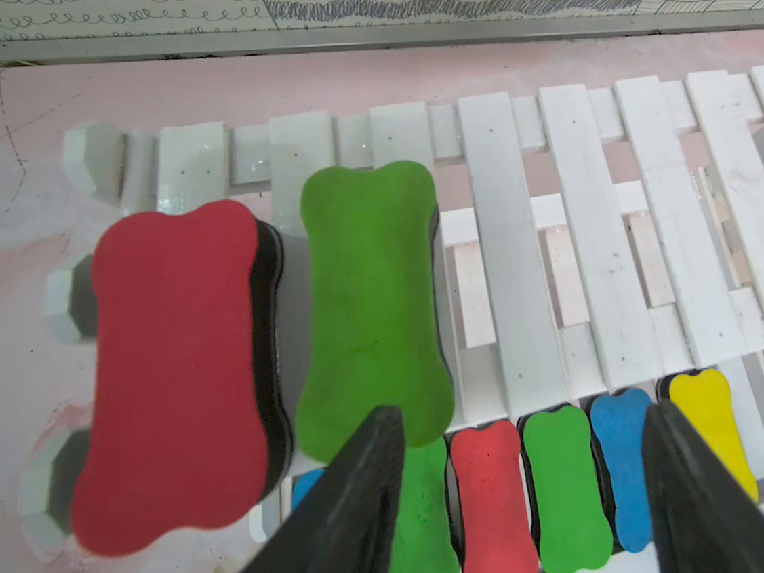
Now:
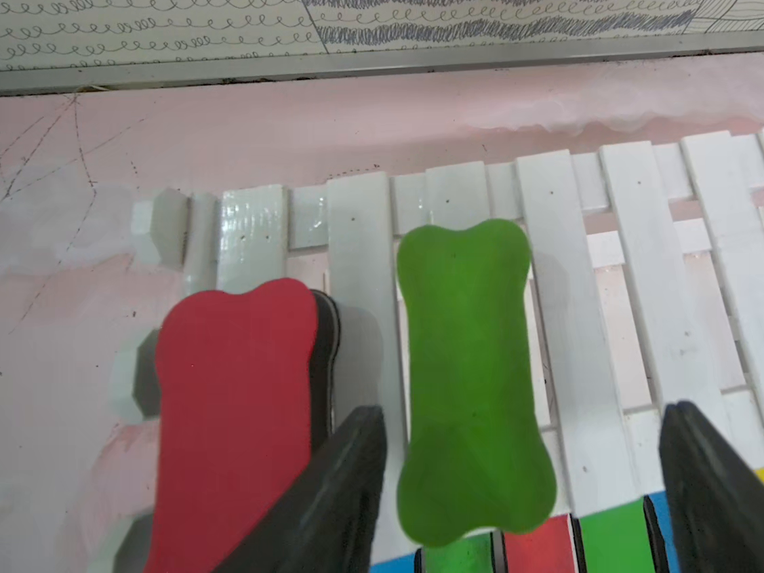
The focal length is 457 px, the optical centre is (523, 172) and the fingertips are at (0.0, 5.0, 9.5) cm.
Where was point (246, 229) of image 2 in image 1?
[186, 164]
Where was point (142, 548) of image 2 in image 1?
[82, 458]
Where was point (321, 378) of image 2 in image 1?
[263, 298]
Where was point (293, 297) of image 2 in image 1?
[233, 217]
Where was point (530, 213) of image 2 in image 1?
[470, 150]
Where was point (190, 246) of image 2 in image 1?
[127, 181]
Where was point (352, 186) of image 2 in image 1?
[294, 124]
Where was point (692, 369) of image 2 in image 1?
[620, 285]
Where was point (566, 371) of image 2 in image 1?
[505, 292]
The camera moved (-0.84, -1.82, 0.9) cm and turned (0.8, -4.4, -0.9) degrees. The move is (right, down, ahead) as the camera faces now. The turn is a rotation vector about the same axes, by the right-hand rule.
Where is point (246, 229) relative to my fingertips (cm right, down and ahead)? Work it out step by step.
Same point in image 1: (186, 164)
Lens distortion: small
Corrected for the turn = (186, 164) rotated by (-0.8, 4.4, 0.9) degrees = (238, 166)
Parallax in y = 166 - 229 = -63 px
Pixels from centre = 166 - 172 = -6 px
Depth = (focal length * move down - pixels from centre * move ahead) / parallax = (457 * (-1.82) - (-6) * 0.9) / (-63) = (-831.74 - (-5.4)) / (-63) = -826.34 / (-63) = 13.1 cm
Right of the camera = (x - centre x) * depth / focal length = (246 - 523) * 13.1 / 457 = -7.9 cm
Down from the camera = (y - centre y) * depth / focal length = (229 - 172) * 13.1 / 457 = 1.6 cm
From the fingertips = (right, down, depth) - fingertips = (-7.9, 1.6, 13.1) - (0.0, 5.0, 9.5) = (-7.9, -3.4, 3.6) cm
Between the fingers? no
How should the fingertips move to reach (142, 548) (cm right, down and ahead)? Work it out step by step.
Same point in image 1: (82, 458)
Lens distortion: small
Corrected for the turn = (82, 458) rotated by (-0.8, 4.4, 0.9) degrees = (138, 441)
Parallax in y = 441 - 548 = -107 px
Pixels from centre = 441 - 172 = 269 px
Depth = (focal length * move down - pixels from centre * move ahead) / parallax = (457 * (-1.82) - 269 * 0.9) / (-107) = (-831.74 - 242.1) / (-107) = -1073.84 / (-107) = 10.0 cm
Right of the camera: about -8.4 cm
Down from the camera: about 7.8 cm
From the fingertips = (right, down, depth) - fingertips = (-8.4, 7.8, 10.0) - (0.0, 5.0, 9.5) = (-8.4, 2.8, 0.5) cm
Between the fingers? no
